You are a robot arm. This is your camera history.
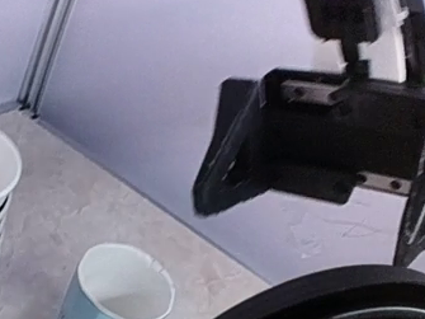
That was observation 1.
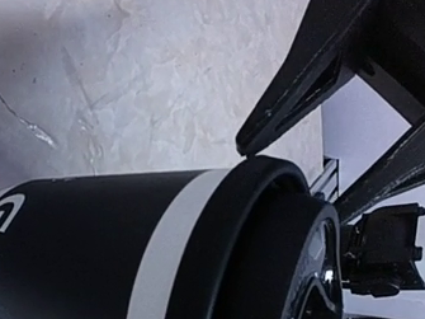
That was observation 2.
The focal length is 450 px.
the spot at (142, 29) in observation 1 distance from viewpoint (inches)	26
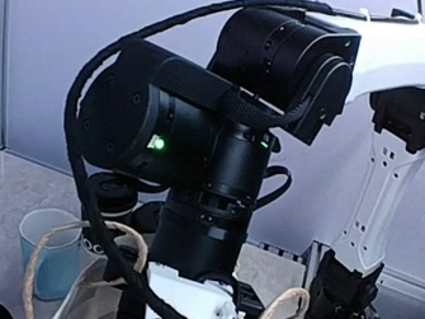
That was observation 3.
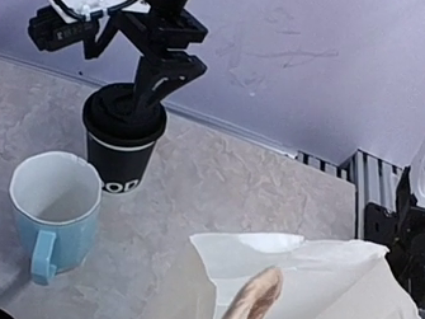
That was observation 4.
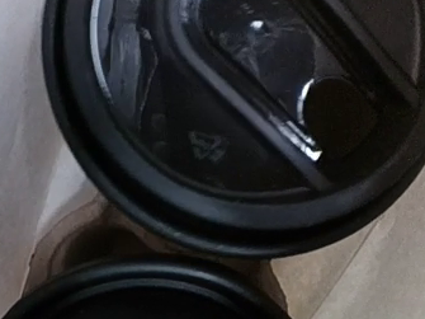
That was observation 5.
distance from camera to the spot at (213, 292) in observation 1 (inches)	22
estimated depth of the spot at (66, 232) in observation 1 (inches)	20
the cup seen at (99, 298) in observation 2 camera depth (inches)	4
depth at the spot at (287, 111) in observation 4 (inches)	28
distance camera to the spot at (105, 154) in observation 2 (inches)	9
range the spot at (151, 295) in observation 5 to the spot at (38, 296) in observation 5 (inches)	1
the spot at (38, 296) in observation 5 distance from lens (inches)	3
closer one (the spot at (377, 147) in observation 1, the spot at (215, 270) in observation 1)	spot at (377, 147) in observation 1
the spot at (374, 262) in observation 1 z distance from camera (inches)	25
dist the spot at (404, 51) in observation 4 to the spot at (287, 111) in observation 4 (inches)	8
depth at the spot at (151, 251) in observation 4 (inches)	19
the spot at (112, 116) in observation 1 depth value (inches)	28
